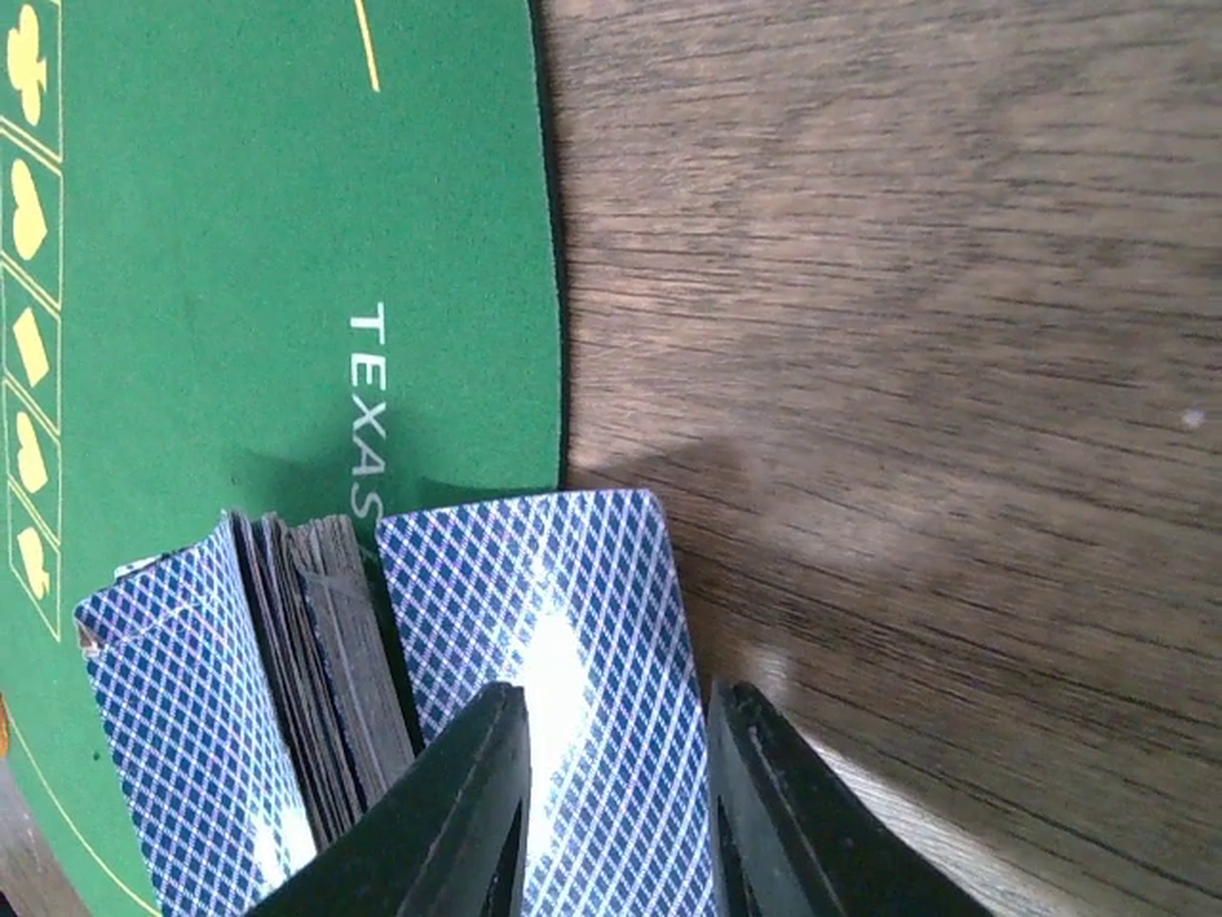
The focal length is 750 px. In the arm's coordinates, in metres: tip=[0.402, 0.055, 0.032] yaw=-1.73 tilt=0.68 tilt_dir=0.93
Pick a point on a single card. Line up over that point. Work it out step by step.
Single card: at (575, 652)
Spot straight below the gripper: (680, 686)
Error right in the image ≈ -0.016 m
Error up in the image ≈ 0.003 m
Image right, in the arm's axes = (cos(yaw), sin(yaw)) = (cos(-1.73), sin(-1.73)) = (-0.159, -0.987)
Image up, in the arm's axes = (-sin(yaw), cos(yaw)) = (0.987, -0.159)
Move = error right × image right + error up × image up = -0.016 × (-0.159, -0.987) + 0.003 × (0.987, -0.159) = (0.006, 0.015) m
Goal = tip + move = (0.402, 0.055) + (0.006, 0.015) = (0.408, 0.070) m
Length of the move = √(0.006² + 0.015²) = 0.016 m
Lined up before the move (within 0.02 m)? 0.016 < 0.02, so yes
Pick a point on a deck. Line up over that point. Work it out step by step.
Deck: at (270, 709)
Spot straight below the gripper: (680, 686)
Error right in the image ≈ -0.060 m
Error up in the image ≈ -0.011 m
Image right, in the arm's axes = (cos(yaw), sin(yaw)) = (cos(-1.73), sin(-1.73)) = (-0.159, -0.987)
Image up, in the arm's axes = (-sin(yaw), cos(yaw)) = (0.987, -0.159)
Move = error right × image right + error up × image up = -0.060 × (-0.159, -0.987) + (-0.011) × (0.987, -0.159) = (-0.001, 0.061) m
Goal = tip + move = (0.402, 0.055) + (-0.001, 0.061) = (0.401, 0.116) m
Length of the move = √((-0.001)² + 0.061²) = 0.061 m
Lined up before the move (within 0.02 m)? 0.061 ≥ 0.02, so no
